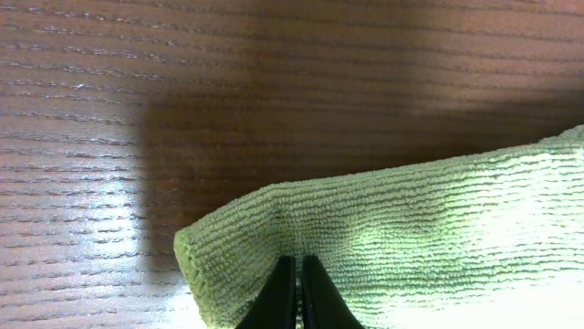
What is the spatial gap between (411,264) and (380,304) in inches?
0.68

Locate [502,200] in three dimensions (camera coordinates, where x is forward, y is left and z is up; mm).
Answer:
(96, -68, -12)

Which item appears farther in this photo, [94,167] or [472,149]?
[472,149]

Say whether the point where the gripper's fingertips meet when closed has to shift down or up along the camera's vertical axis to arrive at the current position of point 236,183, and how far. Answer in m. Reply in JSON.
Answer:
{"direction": "up", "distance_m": 0.028}

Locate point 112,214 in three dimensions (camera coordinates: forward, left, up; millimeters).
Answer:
(82, 51, -14)

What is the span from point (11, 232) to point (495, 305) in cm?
15.3

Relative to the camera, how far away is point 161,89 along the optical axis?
7.7cm

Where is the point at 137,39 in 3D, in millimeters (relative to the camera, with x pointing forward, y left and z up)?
(73, 39, 31)

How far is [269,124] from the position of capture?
0.09 m

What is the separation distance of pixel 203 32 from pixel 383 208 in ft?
0.23

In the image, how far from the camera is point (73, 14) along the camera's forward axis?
0.07 m

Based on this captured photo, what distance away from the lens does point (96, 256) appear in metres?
0.09

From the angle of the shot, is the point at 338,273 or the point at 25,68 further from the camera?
the point at 338,273

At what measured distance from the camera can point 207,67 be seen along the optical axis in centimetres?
7.8

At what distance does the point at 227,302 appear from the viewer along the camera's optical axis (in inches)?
3.42

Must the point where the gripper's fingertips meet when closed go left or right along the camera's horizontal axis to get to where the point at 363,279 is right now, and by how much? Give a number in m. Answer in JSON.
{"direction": "right", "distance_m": 0.023}

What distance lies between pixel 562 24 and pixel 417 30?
5.6 cm

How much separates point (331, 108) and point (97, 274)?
8.4 cm

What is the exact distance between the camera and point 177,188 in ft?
0.28

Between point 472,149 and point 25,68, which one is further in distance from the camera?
point 472,149

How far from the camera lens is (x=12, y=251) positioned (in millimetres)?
79

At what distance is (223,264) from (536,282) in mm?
108

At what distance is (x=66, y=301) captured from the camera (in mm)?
85

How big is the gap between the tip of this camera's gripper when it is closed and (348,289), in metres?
0.02

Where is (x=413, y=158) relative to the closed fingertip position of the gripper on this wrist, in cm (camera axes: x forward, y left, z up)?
(0.5, -4.1, 3.6)
